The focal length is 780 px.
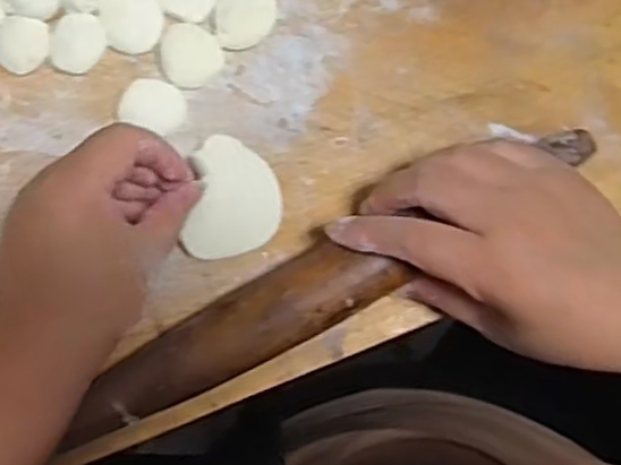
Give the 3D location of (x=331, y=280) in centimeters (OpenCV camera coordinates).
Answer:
(0.9, 2.1, 36.4)

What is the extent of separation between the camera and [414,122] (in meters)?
0.412

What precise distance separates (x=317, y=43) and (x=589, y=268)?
17.3cm

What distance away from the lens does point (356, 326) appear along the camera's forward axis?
0.399 metres

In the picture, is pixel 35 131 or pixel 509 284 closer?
pixel 509 284

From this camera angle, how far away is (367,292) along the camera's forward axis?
0.365 metres

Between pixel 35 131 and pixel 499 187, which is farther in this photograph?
pixel 35 131

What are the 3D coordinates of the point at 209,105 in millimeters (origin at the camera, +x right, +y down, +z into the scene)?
(-53, -66, 401)

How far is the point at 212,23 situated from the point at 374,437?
0.236m

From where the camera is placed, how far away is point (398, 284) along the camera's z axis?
0.370m

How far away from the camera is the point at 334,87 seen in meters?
0.410

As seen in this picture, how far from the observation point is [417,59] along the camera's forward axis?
0.416 meters

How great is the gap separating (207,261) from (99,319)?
0.092 metres

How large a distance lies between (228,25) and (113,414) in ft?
0.660

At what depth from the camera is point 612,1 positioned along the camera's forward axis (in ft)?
1.397

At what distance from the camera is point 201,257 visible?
391 millimetres

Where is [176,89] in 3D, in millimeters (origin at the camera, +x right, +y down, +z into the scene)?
(-70, -74, 398)

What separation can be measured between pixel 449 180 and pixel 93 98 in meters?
0.186

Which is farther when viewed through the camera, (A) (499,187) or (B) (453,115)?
(B) (453,115)

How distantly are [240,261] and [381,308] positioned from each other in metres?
0.074

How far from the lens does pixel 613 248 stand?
35.4 cm
